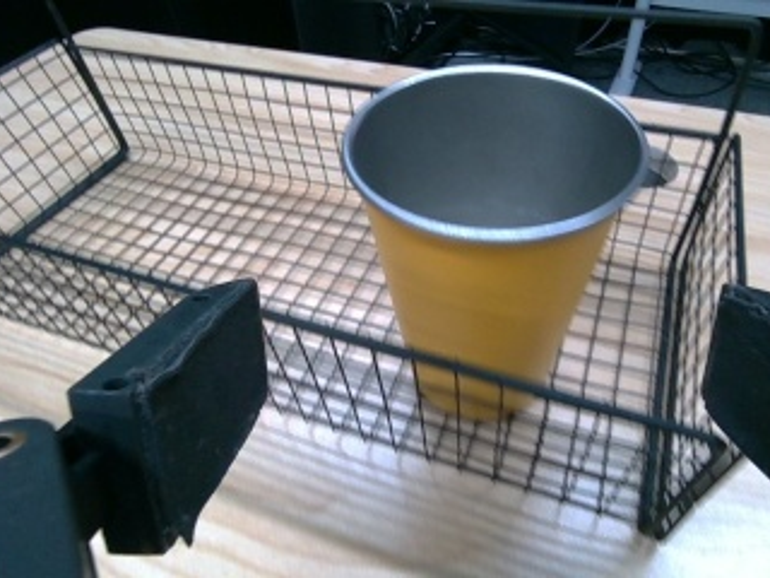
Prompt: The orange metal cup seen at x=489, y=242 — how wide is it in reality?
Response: Approximately 3.2 in

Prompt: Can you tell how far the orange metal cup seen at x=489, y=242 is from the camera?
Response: Approximately 4.8 in

